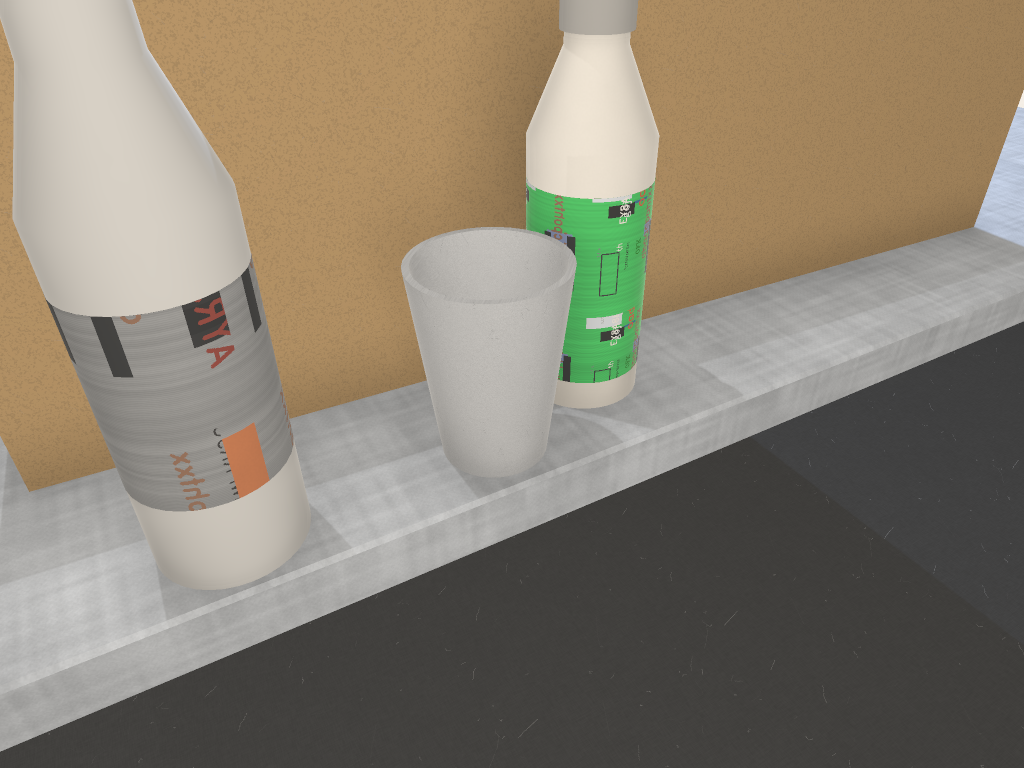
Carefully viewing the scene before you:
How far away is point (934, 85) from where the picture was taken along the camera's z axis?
44.0 cm

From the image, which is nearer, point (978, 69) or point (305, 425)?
point (305, 425)

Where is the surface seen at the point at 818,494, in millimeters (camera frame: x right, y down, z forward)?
(593, 214, 1441)

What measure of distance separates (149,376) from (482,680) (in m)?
1.009

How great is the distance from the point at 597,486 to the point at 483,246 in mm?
121

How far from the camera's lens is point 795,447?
1557mm

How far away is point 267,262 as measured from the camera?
1.028 feet

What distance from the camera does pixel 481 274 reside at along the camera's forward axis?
0.323 metres

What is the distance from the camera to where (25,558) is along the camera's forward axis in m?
0.287

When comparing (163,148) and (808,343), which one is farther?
(808,343)

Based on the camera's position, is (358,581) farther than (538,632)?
No

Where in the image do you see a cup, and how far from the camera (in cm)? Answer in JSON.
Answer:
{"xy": [491, 341], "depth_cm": 27.2}

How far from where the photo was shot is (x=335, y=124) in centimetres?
29.7

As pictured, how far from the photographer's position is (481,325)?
0.267m

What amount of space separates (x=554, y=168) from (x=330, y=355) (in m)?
0.136

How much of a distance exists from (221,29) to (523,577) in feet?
3.689

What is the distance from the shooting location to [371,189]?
12.49 inches

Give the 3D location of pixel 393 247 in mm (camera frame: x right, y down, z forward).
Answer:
(-53, -62, 336)
